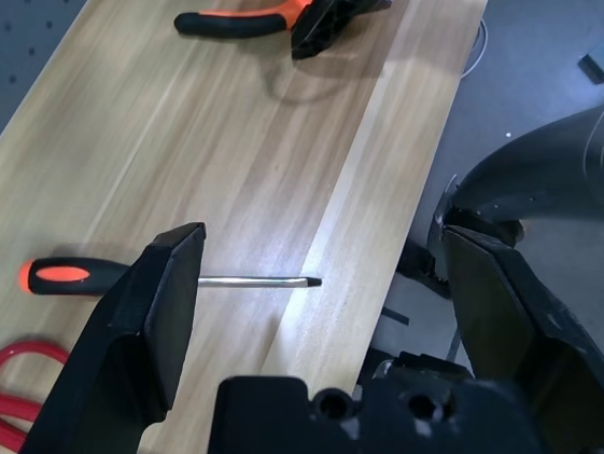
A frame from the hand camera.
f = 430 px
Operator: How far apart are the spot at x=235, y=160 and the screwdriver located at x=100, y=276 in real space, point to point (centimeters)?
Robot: 10.9
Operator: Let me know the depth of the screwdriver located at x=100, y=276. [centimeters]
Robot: 24.6
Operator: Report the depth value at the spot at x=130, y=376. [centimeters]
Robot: 8.4
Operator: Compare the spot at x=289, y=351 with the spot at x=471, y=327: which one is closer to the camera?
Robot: spot at x=471, y=327
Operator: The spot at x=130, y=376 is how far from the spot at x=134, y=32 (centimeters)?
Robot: 29.6
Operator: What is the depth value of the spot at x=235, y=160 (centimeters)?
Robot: 27.9
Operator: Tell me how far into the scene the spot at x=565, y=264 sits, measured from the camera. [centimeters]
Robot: 84.2
